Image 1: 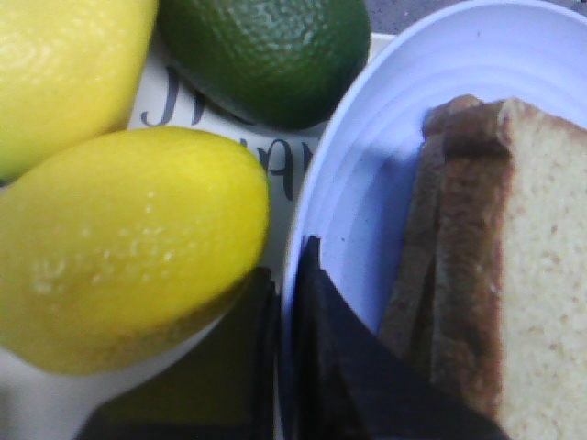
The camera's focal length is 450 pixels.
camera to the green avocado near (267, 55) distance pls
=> 14.7 cm
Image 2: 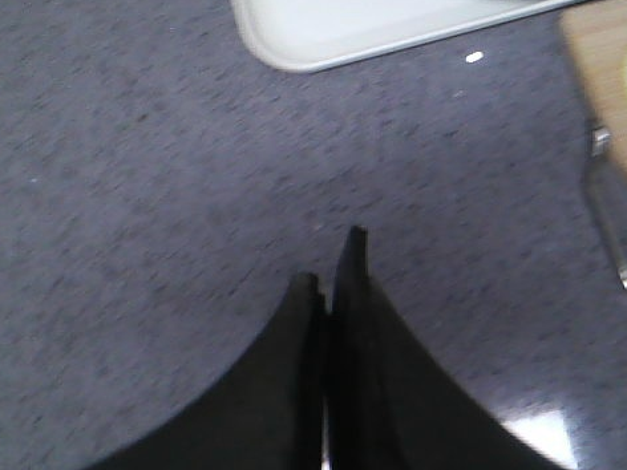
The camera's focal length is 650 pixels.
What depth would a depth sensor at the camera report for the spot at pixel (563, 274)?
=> 32.2 cm
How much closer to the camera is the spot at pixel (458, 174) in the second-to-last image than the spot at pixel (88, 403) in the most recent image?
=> 21.0 cm
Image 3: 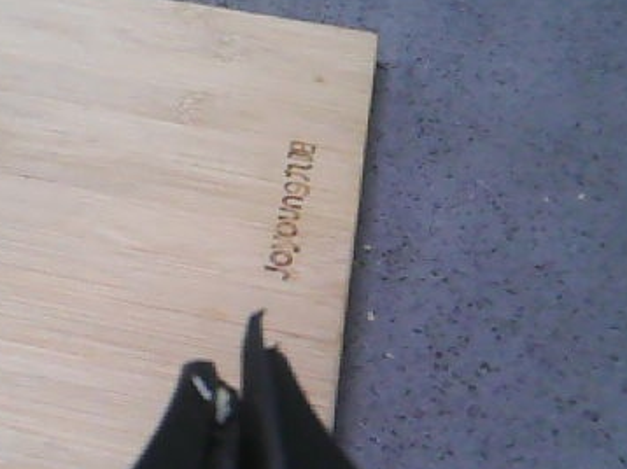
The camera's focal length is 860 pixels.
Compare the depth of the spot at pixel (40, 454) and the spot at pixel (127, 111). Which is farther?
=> the spot at pixel (127, 111)
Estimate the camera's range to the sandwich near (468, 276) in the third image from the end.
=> 12.4 cm
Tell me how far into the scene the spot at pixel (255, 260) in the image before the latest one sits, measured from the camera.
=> 34.4 cm
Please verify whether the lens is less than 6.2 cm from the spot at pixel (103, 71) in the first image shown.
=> no
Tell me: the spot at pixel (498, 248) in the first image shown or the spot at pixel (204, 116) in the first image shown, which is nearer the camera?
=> the spot at pixel (498, 248) in the first image shown
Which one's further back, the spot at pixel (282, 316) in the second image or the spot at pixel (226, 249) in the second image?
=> the spot at pixel (226, 249) in the second image
